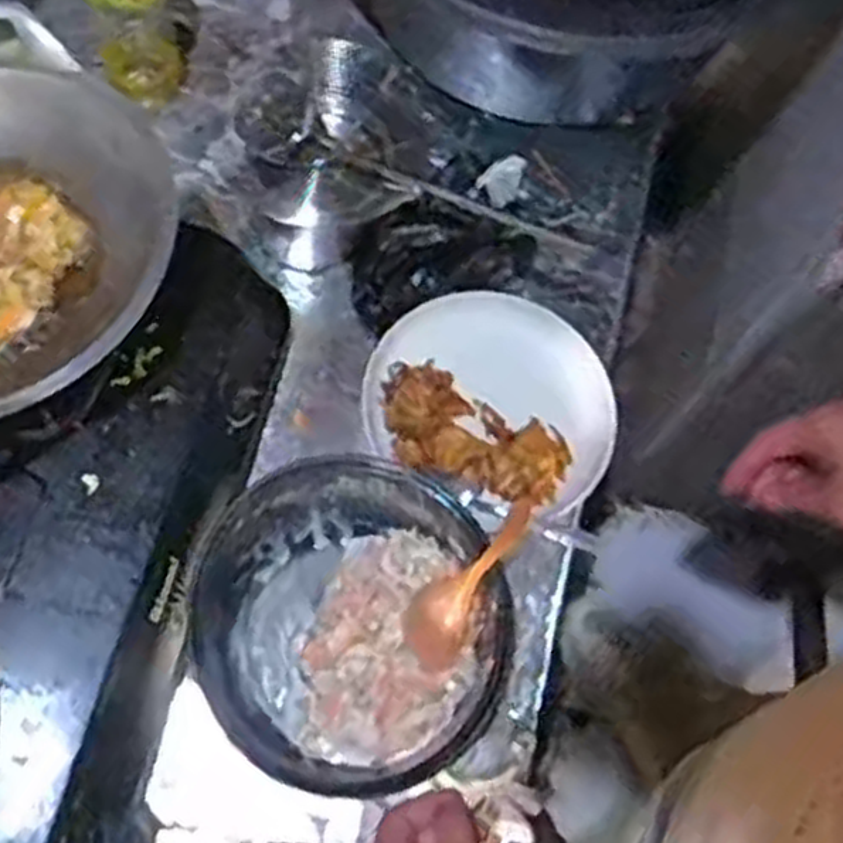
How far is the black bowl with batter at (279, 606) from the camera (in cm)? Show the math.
Opposite edges: (351, 455), (351, 798)
Actual size ≈ 27.1 cm
Size in pixels = 798 - 455 = 343 px
Focal length ≈ 1030 px
Distance from the camera = focal length × actual size / size in pixels = 1030 × 27.1 / 343 = 81.4 cm
